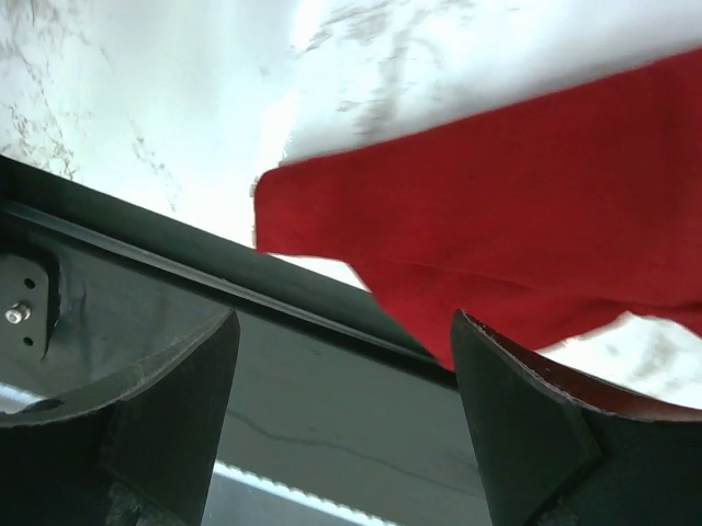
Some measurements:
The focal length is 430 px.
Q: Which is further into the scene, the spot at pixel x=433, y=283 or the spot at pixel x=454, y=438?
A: spot at pixel x=454, y=438
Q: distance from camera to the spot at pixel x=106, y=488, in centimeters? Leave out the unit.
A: 6.9
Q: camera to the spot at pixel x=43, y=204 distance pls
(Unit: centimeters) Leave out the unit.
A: 22.1
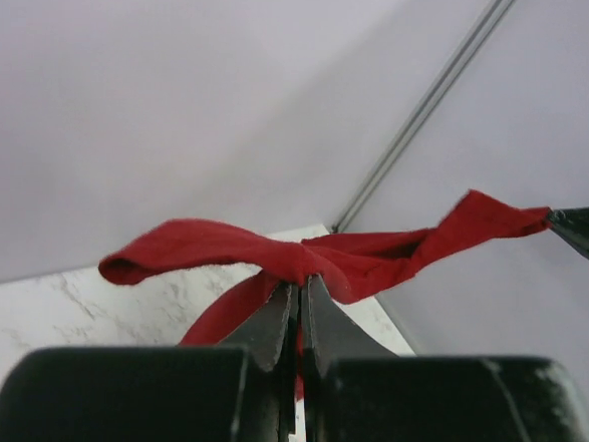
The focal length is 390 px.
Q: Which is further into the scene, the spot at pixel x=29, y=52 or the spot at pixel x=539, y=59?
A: spot at pixel x=539, y=59
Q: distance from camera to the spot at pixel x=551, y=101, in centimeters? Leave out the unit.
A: 67.8
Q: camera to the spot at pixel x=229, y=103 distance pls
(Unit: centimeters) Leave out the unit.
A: 58.6
